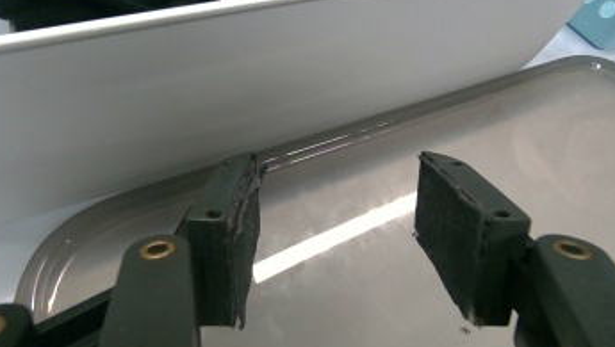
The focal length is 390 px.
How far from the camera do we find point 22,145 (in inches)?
3.87

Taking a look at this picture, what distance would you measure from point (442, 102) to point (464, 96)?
0.014m

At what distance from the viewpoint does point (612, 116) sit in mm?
206

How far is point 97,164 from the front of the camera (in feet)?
0.388

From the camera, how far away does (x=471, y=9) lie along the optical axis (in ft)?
0.447

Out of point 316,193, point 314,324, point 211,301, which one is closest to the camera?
point 211,301

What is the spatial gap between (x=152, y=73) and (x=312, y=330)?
9.2 cm

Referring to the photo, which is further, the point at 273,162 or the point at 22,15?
the point at 273,162

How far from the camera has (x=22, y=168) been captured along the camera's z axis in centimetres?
10.6

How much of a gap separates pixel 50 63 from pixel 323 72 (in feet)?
0.256

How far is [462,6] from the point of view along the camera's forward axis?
131 mm

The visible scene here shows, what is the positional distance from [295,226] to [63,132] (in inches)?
3.19

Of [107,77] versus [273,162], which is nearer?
[107,77]

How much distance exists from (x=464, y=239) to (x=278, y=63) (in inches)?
2.88

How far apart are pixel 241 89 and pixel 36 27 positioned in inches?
2.21

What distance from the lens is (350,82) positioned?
14.2 cm

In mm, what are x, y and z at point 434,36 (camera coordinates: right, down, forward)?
(46, -50, 140)

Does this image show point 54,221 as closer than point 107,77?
No

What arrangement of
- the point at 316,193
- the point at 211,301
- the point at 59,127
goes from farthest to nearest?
1. the point at 316,193
2. the point at 59,127
3. the point at 211,301

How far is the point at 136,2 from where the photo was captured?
0.101 m

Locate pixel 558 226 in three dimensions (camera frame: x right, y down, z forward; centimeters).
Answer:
(10.4, 2.2, 16.3)

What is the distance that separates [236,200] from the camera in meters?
0.083

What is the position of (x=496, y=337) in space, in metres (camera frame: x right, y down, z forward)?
(0.064, 0.056, 0.134)
